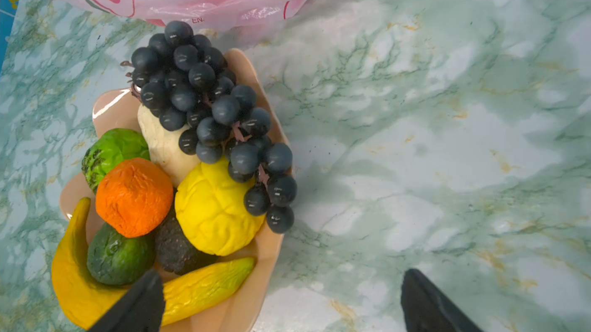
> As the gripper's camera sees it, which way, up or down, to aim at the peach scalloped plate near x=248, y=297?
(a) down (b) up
(a)
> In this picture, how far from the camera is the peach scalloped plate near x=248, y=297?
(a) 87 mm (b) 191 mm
(b)
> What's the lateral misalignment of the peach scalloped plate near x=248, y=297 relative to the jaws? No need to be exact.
left: 19 mm
